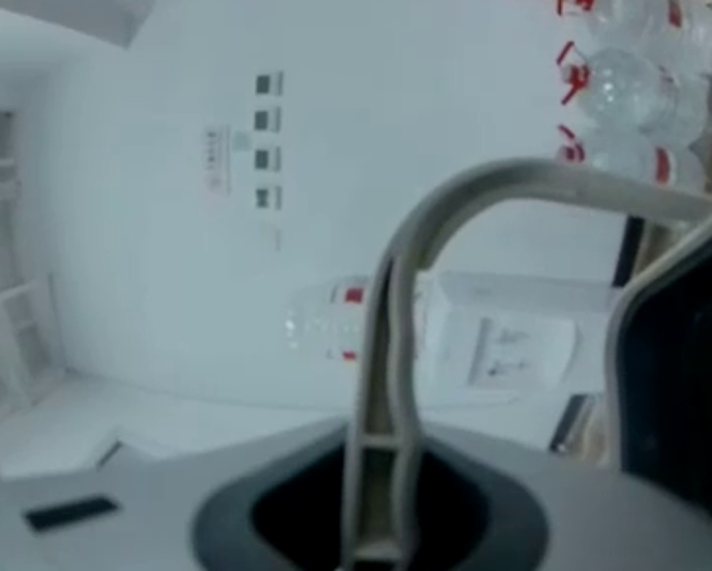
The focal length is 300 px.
Depth estimate for pixel (571,367), please. I need it in cm.
Depth: 73.7 centimeters.
Depth estimate for pixel (212,208), please. I need it in cm.
Depth: 104.9 centimeters.
Depth estimate for pixel (297,263), please. I need it in cm.
Depth: 106.8 centimeters.
